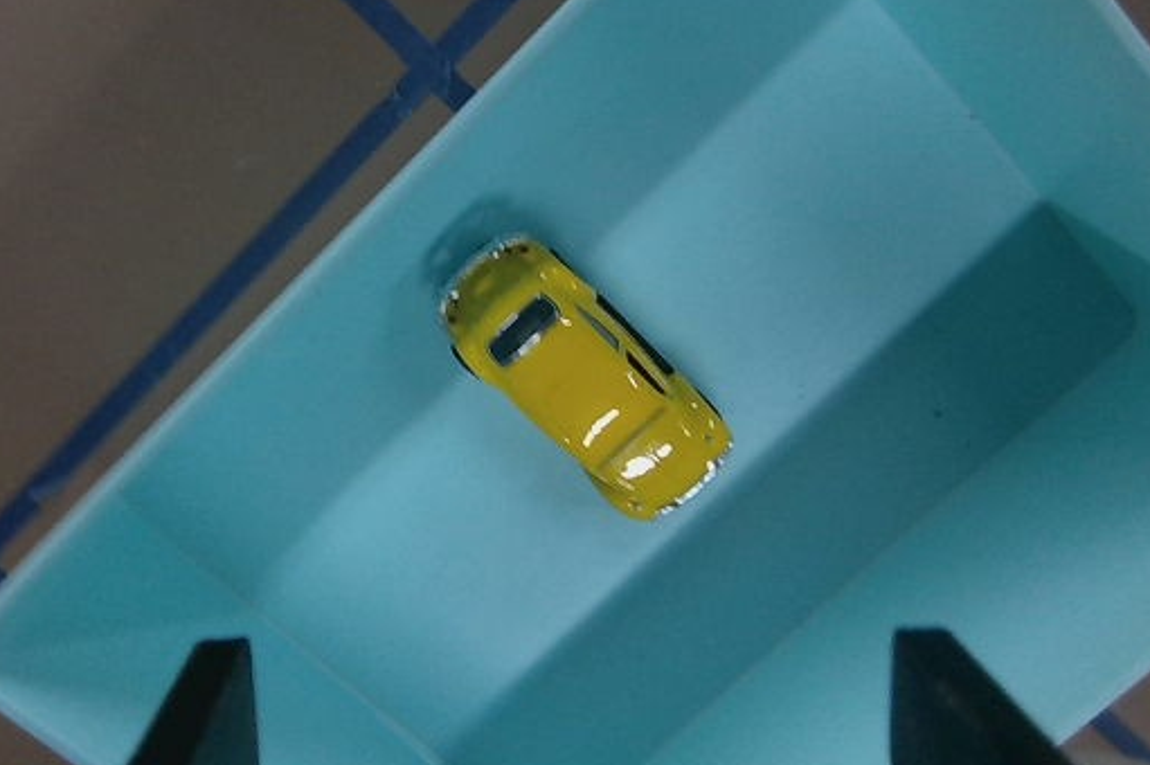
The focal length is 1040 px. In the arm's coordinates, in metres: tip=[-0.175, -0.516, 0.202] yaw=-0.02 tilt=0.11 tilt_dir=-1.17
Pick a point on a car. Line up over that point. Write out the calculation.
Car: at (532, 327)
Spot straight below the gripper: (505, 364)
Offset right in the picture ≈ 0.008 m
Offset up in the picture ≈ 0.012 m
Picture right, in the arm's axes = (cos(yaw), sin(yaw)) = (cos(-0.02), sin(-0.02)) = (1.000, -0.020)
Picture up, in the arm's axes = (-sin(yaw), cos(yaw)) = (0.020, 1.000)
Move = offset right × picture right + offset up × picture up = 0.008 × (1.000, -0.020) + 0.012 × (0.020, 1.000) = (0.008, 0.012) m
Target = tip + move = (-0.175, -0.516) + (0.008, 0.012) = (-0.167, -0.504) m
Distance to move = √(0.008² + 0.012²) = 0.014 m
Lined up before the move (within 0.02 m)? 0.014 < 0.02, so yes
